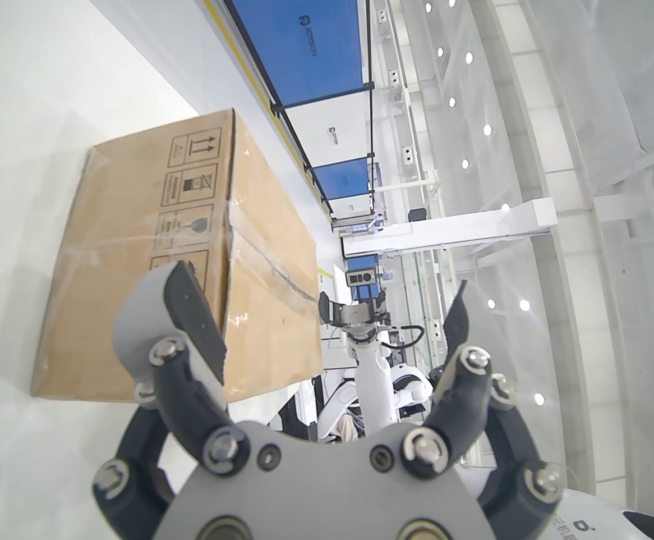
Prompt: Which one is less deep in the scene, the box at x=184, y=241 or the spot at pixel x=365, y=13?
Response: The box at x=184, y=241 is the nearer one.

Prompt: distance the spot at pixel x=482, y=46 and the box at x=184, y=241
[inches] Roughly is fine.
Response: About 288 in.

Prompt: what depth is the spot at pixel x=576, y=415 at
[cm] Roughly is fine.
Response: Maybe 453 cm.

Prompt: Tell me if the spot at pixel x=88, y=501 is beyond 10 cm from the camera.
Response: yes

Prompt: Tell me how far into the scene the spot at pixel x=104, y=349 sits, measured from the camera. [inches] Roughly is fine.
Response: That's 7 in.

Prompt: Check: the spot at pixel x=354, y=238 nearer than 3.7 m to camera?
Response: no

